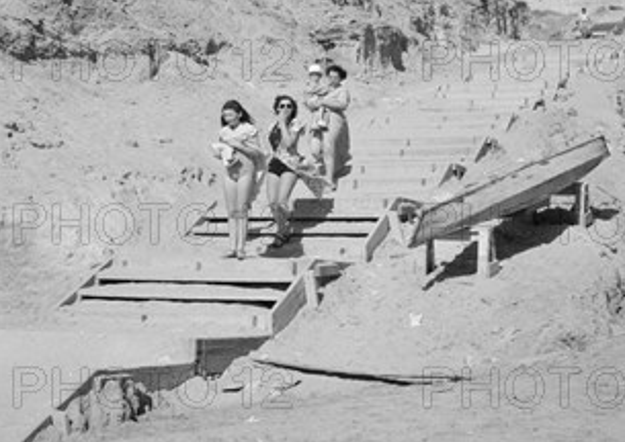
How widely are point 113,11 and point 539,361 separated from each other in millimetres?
8326

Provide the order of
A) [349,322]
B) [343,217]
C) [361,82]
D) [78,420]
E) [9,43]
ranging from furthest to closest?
[361,82]
[9,43]
[343,217]
[349,322]
[78,420]

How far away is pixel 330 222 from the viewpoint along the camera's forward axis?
10.4 meters

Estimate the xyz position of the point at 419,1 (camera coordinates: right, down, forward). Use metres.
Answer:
(2.07, -4.27, 21.79)

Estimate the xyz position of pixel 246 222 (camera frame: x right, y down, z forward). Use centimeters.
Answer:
(-55, 1, 940)

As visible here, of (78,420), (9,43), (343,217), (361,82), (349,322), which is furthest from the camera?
(361,82)

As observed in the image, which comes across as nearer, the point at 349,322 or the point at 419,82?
the point at 349,322

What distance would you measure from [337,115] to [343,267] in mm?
2398

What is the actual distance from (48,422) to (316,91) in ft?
17.4

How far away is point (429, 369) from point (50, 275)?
3.71 meters

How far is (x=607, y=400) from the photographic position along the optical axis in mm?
7263

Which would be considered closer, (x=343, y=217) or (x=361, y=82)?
(x=343, y=217)

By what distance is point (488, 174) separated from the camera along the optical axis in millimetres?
11104

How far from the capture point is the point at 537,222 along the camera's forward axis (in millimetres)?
9874

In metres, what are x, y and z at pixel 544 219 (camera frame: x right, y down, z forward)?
(1.98, -0.02, 9.87)

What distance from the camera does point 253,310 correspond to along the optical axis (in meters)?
8.78

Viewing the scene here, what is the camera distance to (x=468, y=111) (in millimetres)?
13485

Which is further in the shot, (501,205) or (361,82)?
(361,82)

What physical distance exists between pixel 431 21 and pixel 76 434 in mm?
15378

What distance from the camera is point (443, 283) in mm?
8963

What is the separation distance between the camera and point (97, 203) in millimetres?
10803

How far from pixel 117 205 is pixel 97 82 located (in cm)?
299

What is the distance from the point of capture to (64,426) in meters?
7.05
